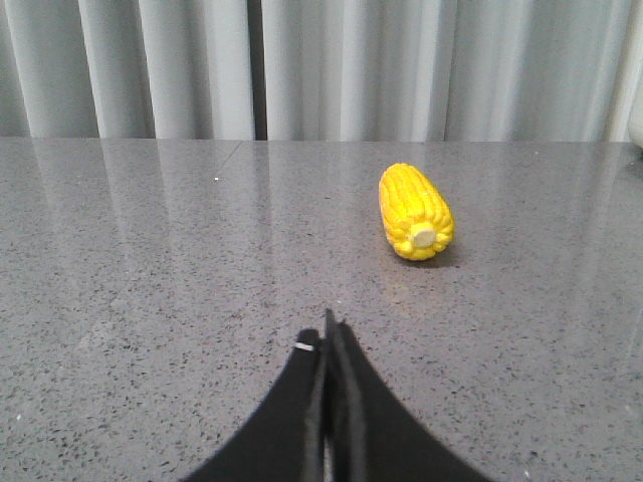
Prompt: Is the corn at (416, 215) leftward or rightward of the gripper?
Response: Right

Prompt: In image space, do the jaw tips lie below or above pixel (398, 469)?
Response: Above

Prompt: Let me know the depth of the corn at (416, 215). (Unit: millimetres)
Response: 354 millimeters

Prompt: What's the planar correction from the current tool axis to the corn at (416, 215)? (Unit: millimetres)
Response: Right 65 millimeters, then down 44 millimeters

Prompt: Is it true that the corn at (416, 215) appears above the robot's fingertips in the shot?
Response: Yes

